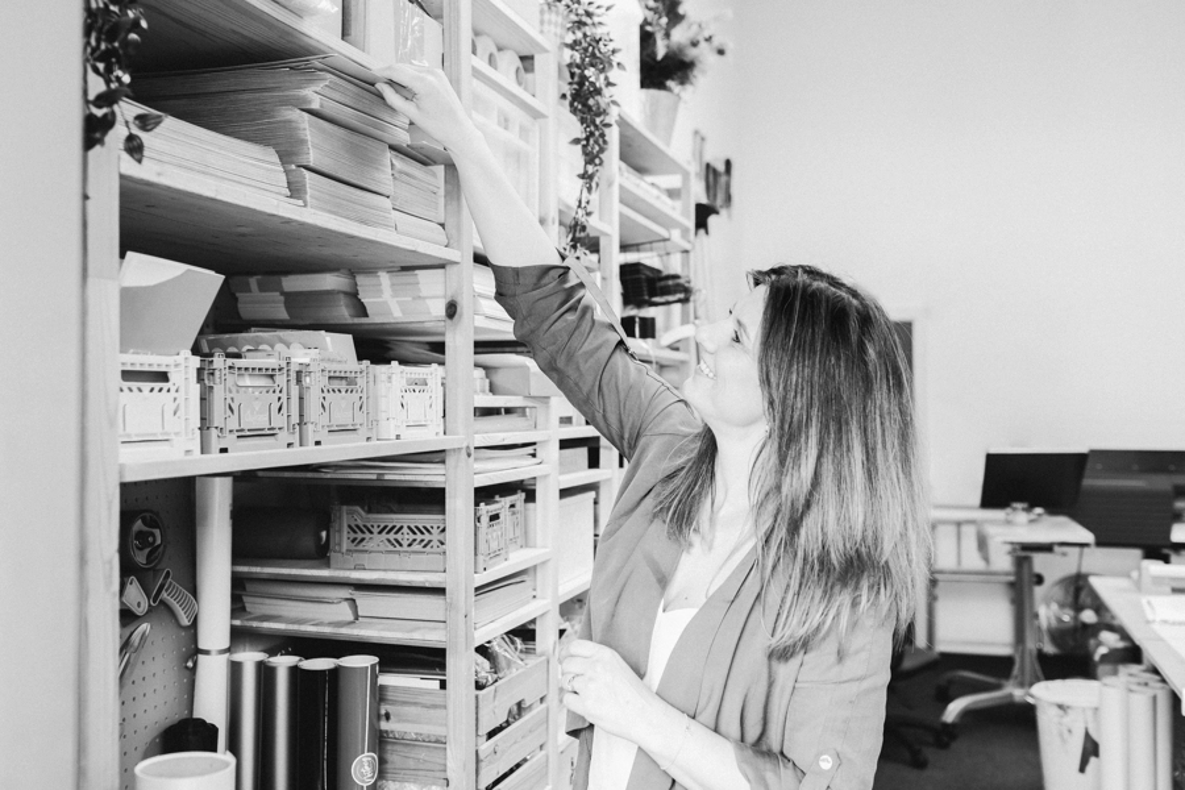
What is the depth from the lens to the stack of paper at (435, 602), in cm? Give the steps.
Edges: (357, 614), (534, 594)
Real size across the view ≈ 29.6 cm
Size in pixels = √((534 - 357)² + (614 - 594)²) = 178 px
Focal length ≈ 950 px
Distance from the camera = focal length · real size / size in pixels = 950 · 29.6 / 178 = 158.0 cm
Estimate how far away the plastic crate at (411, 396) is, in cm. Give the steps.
Edges: (395, 361), (395, 440)
Real size across the view ≈ 11.8 cm
Size in pixels = 440 - 361 = 79 px
Distance from the camera = focal length · real size / size in pixels = 950 · 11.8 / 79 = 141.9 cm
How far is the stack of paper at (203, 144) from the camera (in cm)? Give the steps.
Edges: (118, 126), (287, 183)
Real size across the view ≈ 19.5 cm
Size in pixels = √((287 - 118)² + (183 - 126)²) = 178 px
Distance from the camera = focal length · real size / size in pixels = 950 · 19.5 / 178 = 104.1 cm
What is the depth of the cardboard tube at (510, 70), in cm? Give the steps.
Edges: (497, 54), (526, 76)
Real size across the view ≈ 7.7 cm
Size in pixels = √((526 - 497)² + (76 - 54)²) = 36 px
Distance from the camera = focal length · real size / size in pixels = 950 · 7.7 / 36 = 203.2 cm
